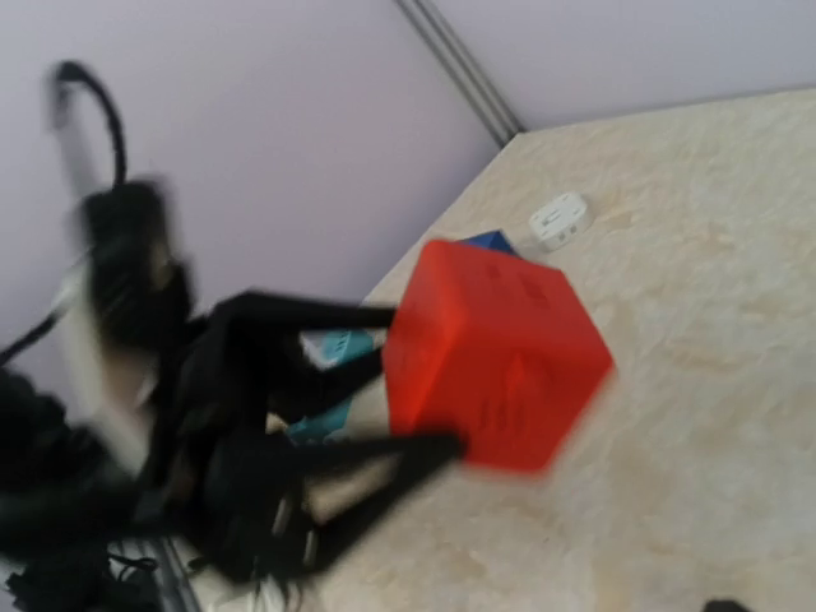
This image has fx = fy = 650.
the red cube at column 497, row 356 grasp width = 7.8 cm
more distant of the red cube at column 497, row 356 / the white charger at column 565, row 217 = the white charger
